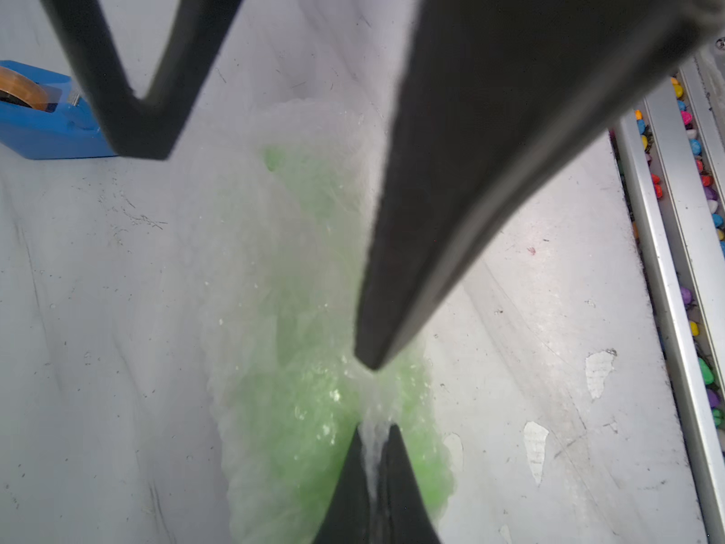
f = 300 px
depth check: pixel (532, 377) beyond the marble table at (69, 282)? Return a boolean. false
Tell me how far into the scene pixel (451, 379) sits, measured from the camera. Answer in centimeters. about 18.9 cm
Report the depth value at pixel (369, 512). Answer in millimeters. about 66 mm
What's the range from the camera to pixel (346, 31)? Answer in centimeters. about 27.8 cm
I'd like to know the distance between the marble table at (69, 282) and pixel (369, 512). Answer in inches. about 12.0 in
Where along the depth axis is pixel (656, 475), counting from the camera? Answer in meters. about 0.158 m
